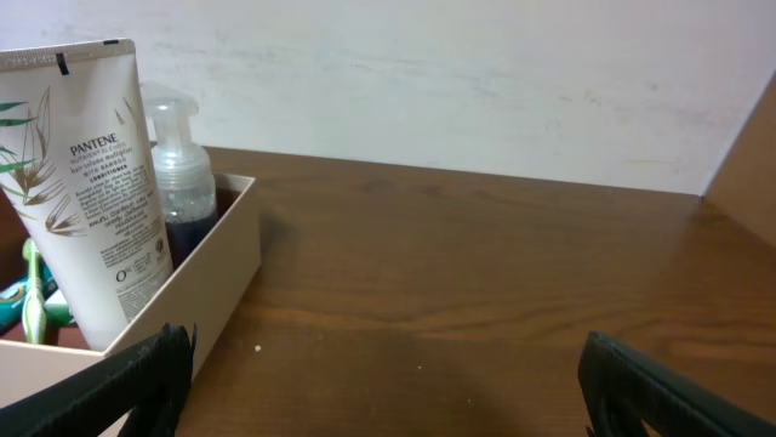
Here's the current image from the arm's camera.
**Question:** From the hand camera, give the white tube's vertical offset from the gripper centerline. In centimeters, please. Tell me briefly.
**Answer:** 1.1 cm up relative to the gripper axis.

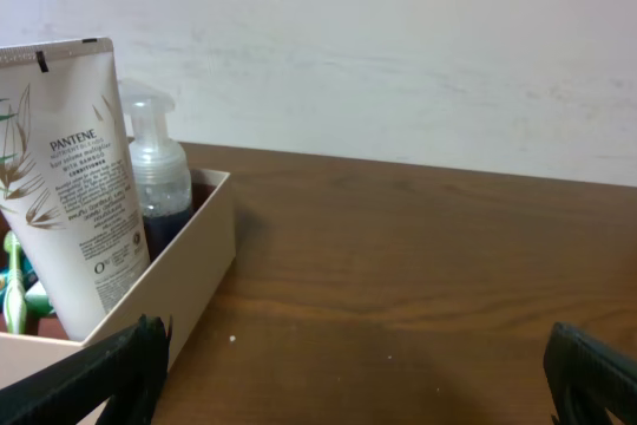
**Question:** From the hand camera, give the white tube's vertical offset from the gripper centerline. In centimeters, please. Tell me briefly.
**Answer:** 1.1 cm up relative to the gripper axis.

